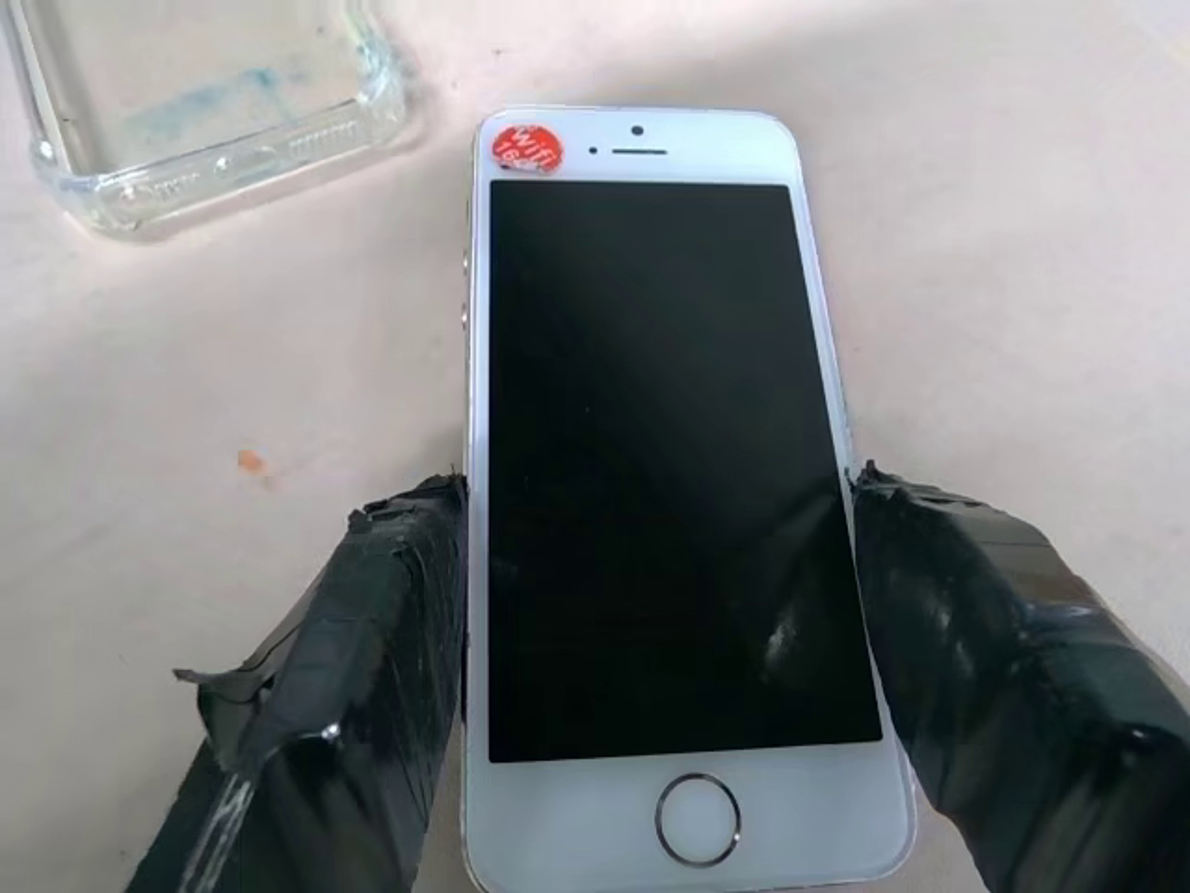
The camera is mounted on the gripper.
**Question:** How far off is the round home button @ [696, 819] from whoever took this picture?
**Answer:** It's 9 cm away.

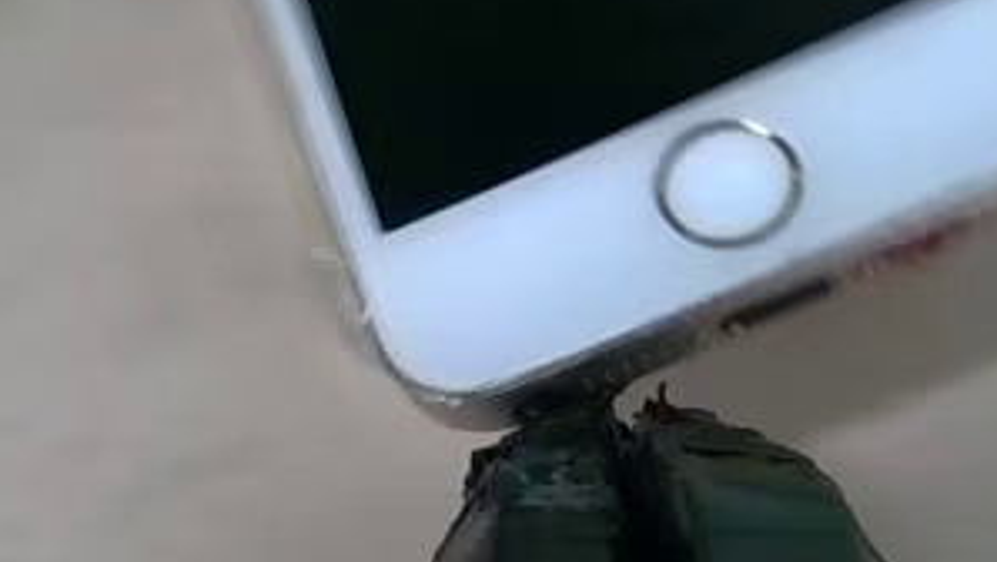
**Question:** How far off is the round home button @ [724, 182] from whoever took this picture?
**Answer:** It's 10 cm away.

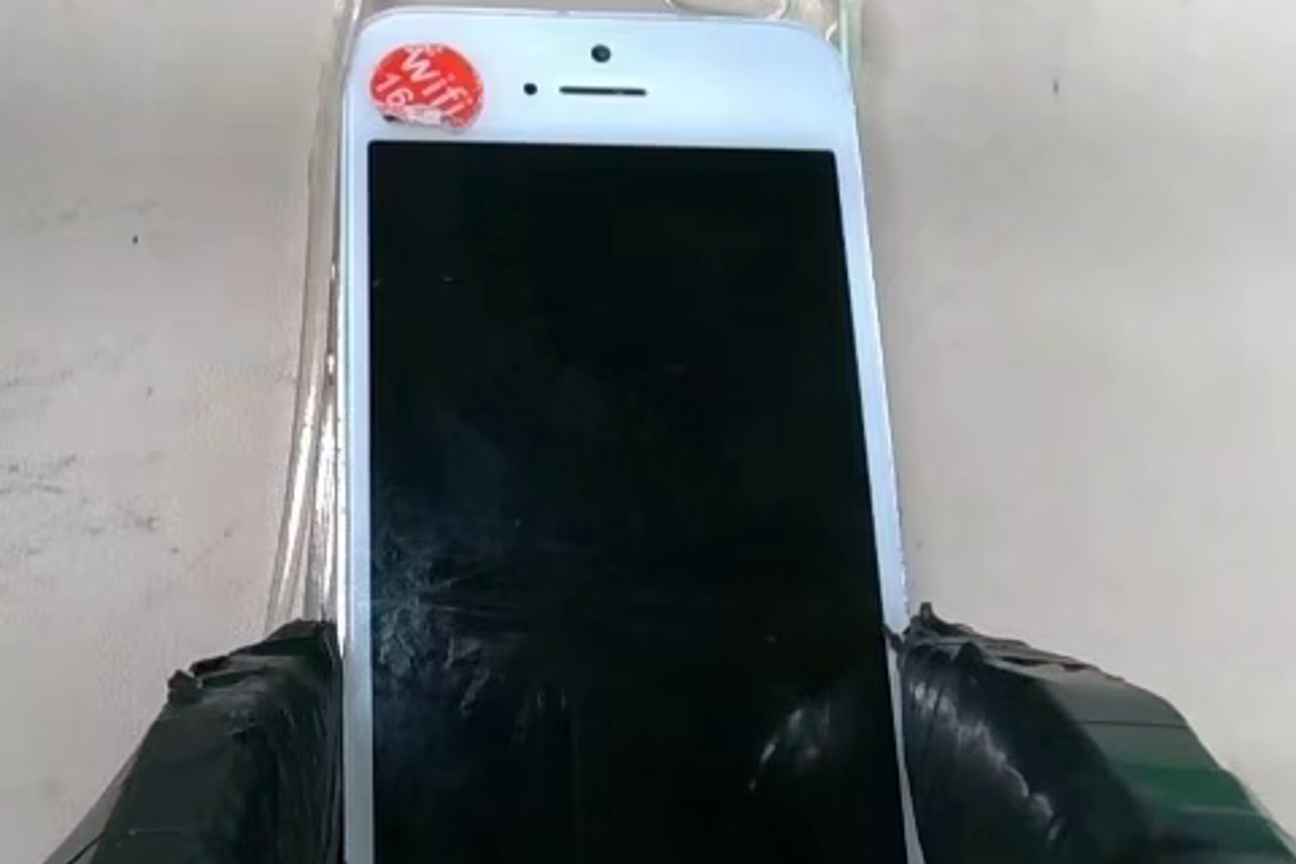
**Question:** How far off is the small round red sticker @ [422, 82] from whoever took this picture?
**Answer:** It's 11 cm away.

